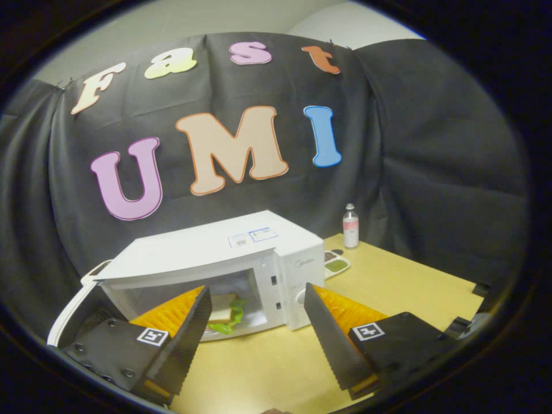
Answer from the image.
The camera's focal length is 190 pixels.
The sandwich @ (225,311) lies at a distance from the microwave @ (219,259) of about one hundred seventy-five millimetres.
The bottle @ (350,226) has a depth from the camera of six hundred seventy-one millimetres.
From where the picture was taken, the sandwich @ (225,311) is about three hundred twenty-eight millimetres away.
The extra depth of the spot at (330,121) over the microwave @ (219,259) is four hundred forty-nine millimetres.
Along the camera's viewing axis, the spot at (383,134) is eight hundred nineteen millimetres out.
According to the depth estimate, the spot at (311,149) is seven hundred ten millimetres from the camera.
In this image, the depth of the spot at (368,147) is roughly eight hundred twenty-nine millimetres.
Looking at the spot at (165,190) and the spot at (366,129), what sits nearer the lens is the spot at (165,190).
